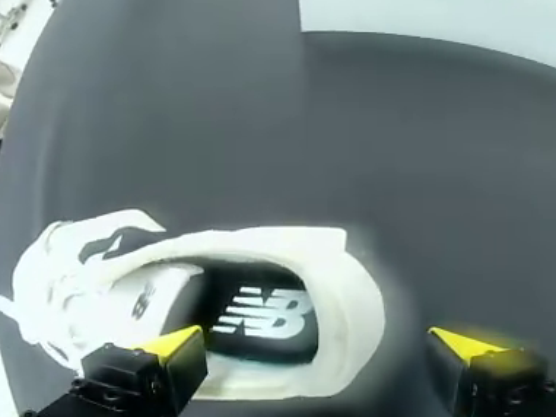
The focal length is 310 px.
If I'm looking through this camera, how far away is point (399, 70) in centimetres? 21.2
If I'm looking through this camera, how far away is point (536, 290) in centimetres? 17.4
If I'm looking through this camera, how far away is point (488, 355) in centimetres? 6.5
